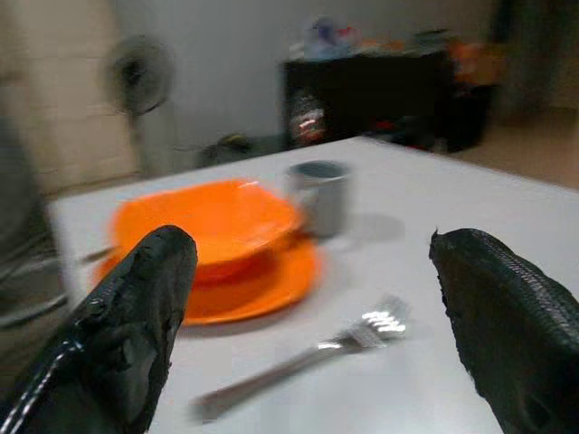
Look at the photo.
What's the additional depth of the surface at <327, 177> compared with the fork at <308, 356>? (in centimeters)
around 18.8 centimeters
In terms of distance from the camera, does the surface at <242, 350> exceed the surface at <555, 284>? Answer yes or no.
yes
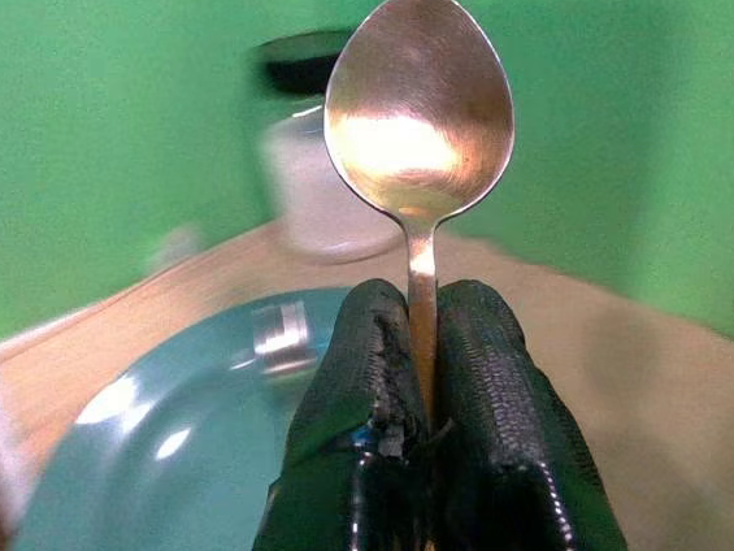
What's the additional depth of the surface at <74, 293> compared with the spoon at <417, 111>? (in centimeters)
around 27.9 centimeters
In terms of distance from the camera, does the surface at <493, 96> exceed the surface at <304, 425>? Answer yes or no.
yes
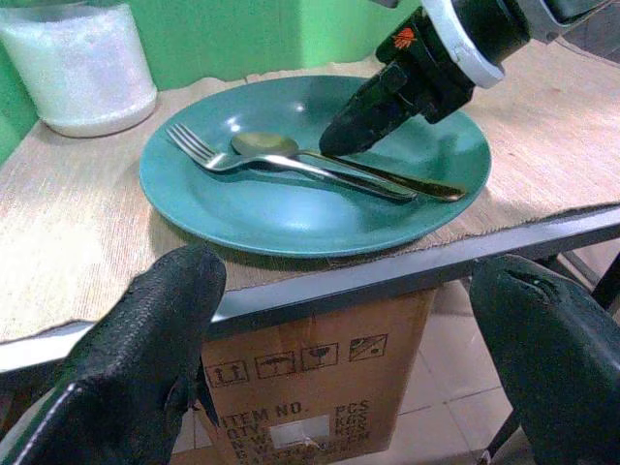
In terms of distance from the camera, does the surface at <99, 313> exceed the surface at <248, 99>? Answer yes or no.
no
